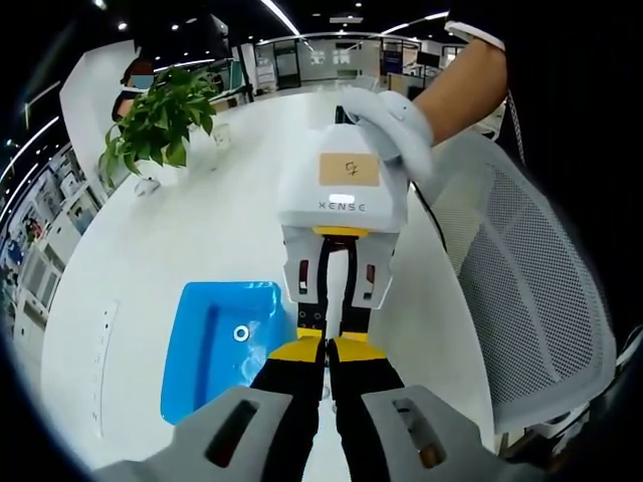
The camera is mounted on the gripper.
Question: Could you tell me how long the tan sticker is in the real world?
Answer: ~2.6 centimetres

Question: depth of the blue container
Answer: ~22.6 centimetres

